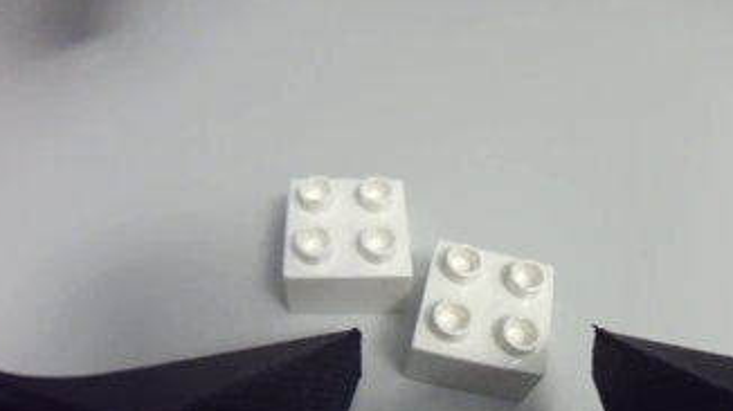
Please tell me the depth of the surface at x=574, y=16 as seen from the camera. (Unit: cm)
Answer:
Around 25.7 cm.
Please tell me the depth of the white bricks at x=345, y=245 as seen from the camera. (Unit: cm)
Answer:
Around 12.9 cm.
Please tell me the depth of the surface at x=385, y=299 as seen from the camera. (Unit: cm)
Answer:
Around 13.2 cm.
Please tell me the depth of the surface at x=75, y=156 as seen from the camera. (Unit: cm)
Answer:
Around 17.1 cm.
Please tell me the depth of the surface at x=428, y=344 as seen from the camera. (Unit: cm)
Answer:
Around 11.3 cm.
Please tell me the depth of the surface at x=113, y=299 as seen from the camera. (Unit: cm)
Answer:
Around 13.5 cm.
